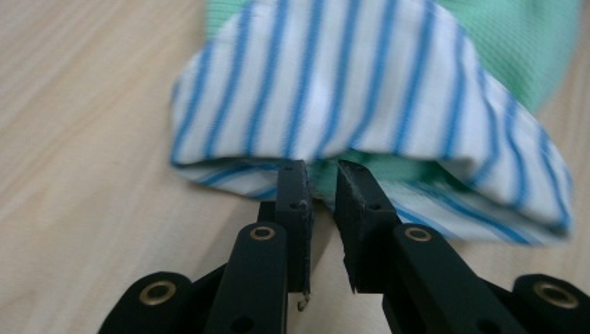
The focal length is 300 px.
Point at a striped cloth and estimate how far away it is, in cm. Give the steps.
Position in the image: (324, 80)
Opposite edges: (185, 68), (550, 140)
Size in the image = √((550 − 185)² + (140 − 68)²) = 372 px
Physical size ≈ 13.8 cm
Distance from the camera = focal length × physical size ÷ size in the image = 300 × 13.8 ÷ 372 = 11.1 cm
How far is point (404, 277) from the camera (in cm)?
6.2
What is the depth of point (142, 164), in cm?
12.5
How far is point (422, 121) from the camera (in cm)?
9.7
